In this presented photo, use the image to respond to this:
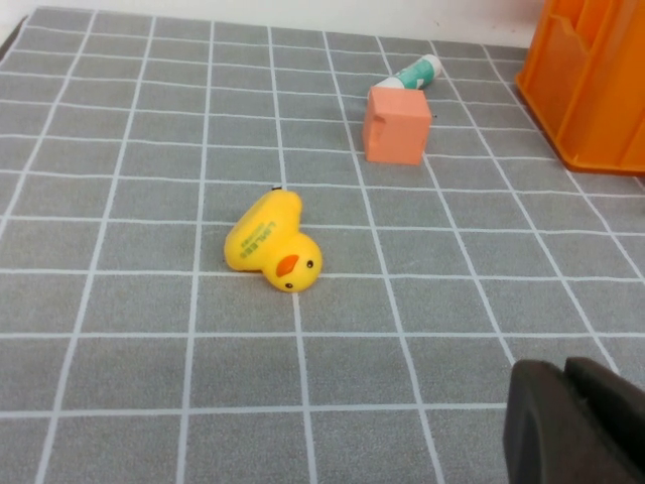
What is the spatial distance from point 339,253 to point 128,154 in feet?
0.50

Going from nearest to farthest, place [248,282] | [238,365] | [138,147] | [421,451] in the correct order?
[421,451] → [238,365] → [248,282] → [138,147]

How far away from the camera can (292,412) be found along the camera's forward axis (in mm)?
255

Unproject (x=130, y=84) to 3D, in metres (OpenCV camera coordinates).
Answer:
(-0.140, -0.124, 0.455)

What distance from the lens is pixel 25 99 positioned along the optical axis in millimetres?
422

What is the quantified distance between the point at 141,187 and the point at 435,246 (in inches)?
6.95

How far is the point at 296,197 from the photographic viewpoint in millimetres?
309

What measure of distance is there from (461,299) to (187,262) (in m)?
0.14

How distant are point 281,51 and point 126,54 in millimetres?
129

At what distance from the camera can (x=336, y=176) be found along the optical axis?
1.295ft

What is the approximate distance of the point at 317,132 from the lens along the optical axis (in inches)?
17.10

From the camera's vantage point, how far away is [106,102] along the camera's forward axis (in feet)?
1.42

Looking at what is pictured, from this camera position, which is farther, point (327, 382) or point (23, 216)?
point (23, 216)

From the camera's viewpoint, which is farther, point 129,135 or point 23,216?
point 129,135

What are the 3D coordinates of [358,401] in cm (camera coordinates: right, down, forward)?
(1.7, 6.5, 26.3)

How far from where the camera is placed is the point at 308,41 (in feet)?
1.81

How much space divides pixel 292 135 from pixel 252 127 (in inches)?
1.15

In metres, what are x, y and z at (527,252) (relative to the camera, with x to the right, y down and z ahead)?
(0.121, 0.001, 0.357)

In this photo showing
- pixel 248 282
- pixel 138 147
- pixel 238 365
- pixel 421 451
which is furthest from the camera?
pixel 138 147

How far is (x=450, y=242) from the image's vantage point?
1.168 feet

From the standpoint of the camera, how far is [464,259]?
34.6cm

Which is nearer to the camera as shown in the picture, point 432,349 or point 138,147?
point 432,349

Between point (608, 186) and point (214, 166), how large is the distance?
0.27 m
